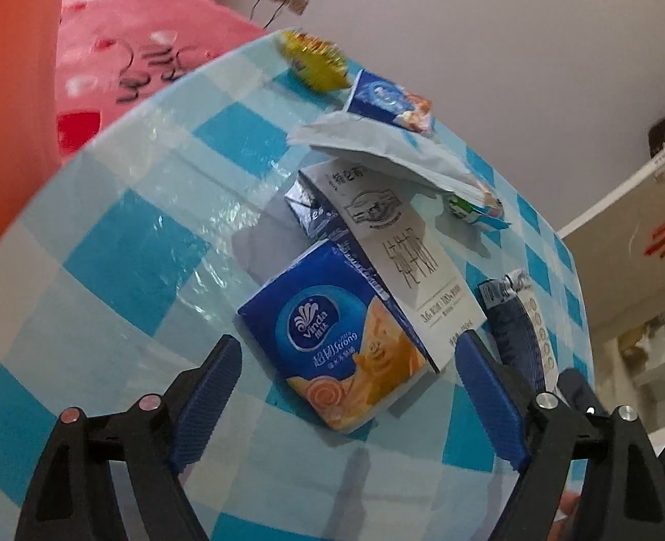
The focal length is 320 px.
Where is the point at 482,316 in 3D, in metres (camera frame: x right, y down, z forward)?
(0.088, 0.028, 0.170)

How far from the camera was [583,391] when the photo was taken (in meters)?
0.139

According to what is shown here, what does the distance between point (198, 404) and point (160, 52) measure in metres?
0.510

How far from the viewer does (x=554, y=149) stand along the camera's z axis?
106.8 cm

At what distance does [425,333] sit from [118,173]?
0.591ft

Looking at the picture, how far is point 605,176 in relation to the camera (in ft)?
3.250

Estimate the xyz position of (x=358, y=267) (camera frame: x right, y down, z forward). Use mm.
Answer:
(11, -1, 139)

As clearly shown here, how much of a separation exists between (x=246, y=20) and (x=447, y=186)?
639 mm

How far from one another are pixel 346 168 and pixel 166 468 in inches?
6.55

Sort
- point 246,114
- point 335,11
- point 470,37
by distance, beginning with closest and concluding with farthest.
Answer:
point 246,114
point 470,37
point 335,11

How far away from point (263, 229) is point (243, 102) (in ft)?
0.365

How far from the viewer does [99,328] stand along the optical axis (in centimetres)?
10.4

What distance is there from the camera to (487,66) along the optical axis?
3.236 ft

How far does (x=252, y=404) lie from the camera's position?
0.412 feet

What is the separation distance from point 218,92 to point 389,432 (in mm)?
248

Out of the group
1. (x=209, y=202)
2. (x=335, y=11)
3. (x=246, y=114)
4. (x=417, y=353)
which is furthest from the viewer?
(x=335, y=11)

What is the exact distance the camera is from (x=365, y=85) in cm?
22.7

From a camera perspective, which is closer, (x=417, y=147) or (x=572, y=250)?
(x=417, y=147)

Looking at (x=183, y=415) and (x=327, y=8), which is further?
(x=327, y=8)

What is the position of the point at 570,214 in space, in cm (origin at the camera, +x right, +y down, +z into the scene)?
(117.6, -26.5, 121.5)

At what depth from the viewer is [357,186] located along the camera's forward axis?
0.172m

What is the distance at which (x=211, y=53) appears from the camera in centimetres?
39.1

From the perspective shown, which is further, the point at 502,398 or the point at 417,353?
the point at 417,353
